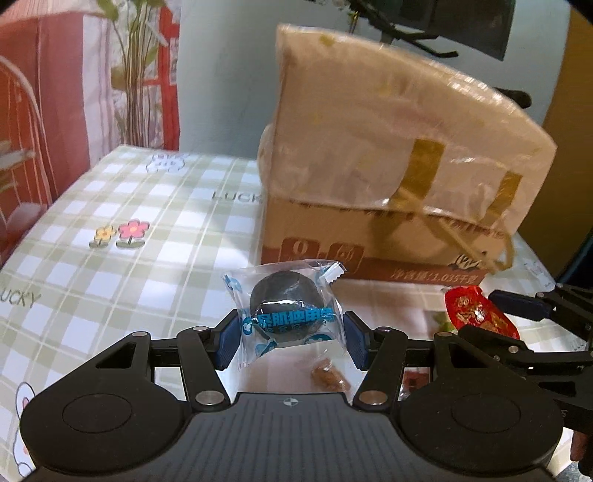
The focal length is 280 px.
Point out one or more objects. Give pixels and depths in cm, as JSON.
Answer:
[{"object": "dark round snack", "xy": [285, 308], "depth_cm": 13.9}, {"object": "checked tablecloth", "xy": [122, 237], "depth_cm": 28.5}, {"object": "cardboard box", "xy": [374, 230], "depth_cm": 24.3}]

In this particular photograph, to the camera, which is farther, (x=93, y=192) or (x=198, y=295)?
(x=93, y=192)

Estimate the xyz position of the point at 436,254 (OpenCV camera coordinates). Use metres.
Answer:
(0.151, 0.004, 0.265)

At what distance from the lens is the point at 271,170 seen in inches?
8.10

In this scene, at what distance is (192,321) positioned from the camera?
8.98 inches

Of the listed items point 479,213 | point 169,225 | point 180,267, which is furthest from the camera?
point 169,225

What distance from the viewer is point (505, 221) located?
0.23 m

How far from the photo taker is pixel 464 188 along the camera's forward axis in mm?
208

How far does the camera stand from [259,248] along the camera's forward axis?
0.31 metres

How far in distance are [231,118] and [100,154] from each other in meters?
0.84

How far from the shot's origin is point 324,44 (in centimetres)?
14.0

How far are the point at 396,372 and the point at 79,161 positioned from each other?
0.57 m

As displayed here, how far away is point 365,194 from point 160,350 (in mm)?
184

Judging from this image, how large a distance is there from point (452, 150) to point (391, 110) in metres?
0.06

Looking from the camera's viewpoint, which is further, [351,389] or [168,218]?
[168,218]

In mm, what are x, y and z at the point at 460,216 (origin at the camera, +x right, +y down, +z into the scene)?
(159, -33, 228)

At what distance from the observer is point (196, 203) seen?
0.35 metres

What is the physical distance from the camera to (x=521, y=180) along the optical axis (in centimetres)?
19.9
